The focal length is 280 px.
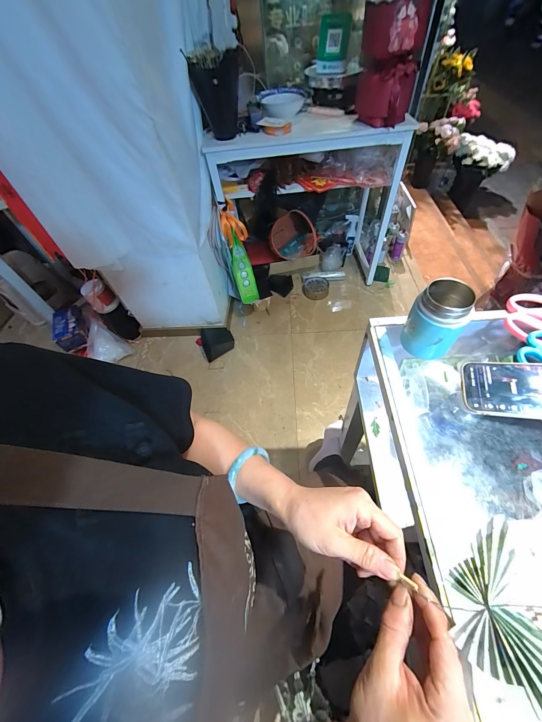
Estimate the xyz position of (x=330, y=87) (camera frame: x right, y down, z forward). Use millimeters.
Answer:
(225, -1027, 1022)

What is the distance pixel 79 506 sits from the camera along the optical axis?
0.622 ft

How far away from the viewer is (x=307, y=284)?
157.7cm

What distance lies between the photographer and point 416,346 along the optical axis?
1.349ft

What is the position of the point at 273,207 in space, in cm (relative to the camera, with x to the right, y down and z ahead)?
(2.0, -86.1, 154.7)

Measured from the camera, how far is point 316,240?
1556mm

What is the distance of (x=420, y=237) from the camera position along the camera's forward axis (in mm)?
1988

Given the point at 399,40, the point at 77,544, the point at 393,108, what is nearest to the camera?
the point at 77,544

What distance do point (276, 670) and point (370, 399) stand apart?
0.49 meters

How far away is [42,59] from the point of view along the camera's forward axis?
67.4 cm

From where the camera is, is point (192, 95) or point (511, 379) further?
point (192, 95)

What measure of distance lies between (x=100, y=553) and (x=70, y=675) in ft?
0.19

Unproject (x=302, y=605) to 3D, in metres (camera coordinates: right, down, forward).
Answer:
(0.048, 0.359, 0.418)

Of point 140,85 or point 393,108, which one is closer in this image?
point 140,85

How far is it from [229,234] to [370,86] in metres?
0.69

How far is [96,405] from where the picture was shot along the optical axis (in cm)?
21.5

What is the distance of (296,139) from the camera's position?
99.2 centimetres

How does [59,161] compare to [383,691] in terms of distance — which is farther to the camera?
[59,161]

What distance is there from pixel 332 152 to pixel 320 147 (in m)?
0.06

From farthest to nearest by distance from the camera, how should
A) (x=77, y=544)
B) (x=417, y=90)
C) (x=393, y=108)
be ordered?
(x=417, y=90), (x=393, y=108), (x=77, y=544)

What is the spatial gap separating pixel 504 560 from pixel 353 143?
4.070 feet

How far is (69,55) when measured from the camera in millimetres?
662

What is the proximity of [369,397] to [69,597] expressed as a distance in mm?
516
